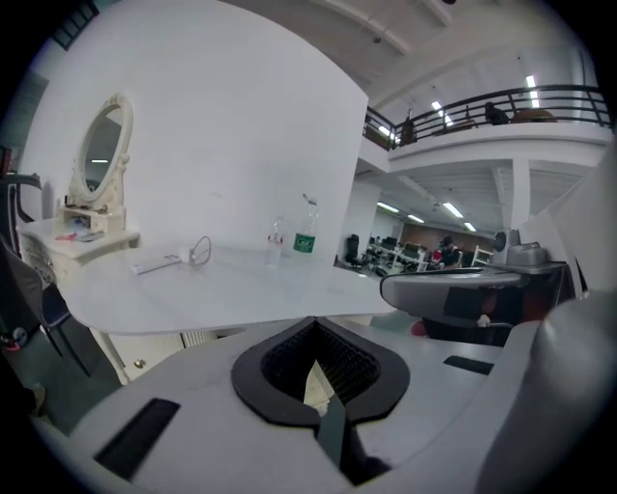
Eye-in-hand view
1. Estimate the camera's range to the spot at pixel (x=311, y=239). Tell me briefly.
The z-distance from the camera to the spot at pixel (x=311, y=239) is 60.9 cm.
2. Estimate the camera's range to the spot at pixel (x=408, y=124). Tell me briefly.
The z-distance from the camera to the spot at pixel (x=408, y=124) is 249.5 cm.
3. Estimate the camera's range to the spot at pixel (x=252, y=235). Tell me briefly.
The z-distance from the camera to the spot at pixel (x=252, y=235) is 74.7 cm.
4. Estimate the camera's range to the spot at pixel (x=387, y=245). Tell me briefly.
The z-distance from the camera to the spot at pixel (x=387, y=245) is 563.5 cm.
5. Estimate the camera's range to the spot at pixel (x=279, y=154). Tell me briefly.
The z-distance from the camera to the spot at pixel (x=279, y=154) is 69.4 cm.
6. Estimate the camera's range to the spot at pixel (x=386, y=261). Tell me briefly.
The z-distance from the camera to the spot at pixel (x=386, y=261) is 578.6 cm.
